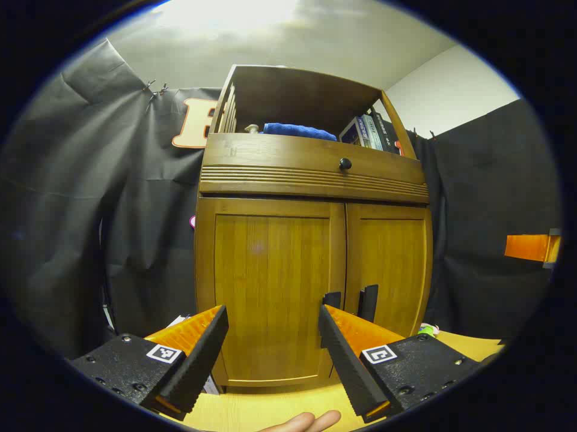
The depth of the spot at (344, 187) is 365 mm.
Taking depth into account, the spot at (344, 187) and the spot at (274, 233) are 171 mm apart.
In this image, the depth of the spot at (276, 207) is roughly 331 mm.
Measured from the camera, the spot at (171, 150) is 634 mm away.
